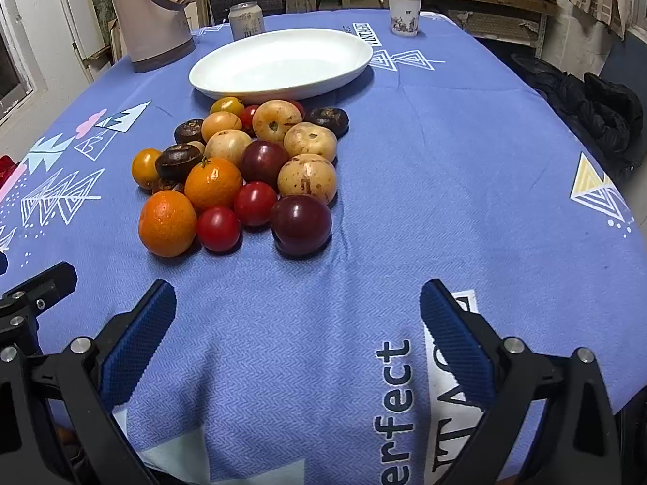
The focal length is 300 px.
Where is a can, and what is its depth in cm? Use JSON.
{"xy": [246, 21], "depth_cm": 47.4}
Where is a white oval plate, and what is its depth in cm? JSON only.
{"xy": [350, 73], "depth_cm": 30.8}
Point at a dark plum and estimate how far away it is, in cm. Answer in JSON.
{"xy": [302, 225], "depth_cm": 17.8}
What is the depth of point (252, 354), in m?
0.152
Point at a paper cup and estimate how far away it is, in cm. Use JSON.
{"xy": [404, 13], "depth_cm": 46.4}
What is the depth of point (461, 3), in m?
1.048
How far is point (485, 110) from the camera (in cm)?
29.4
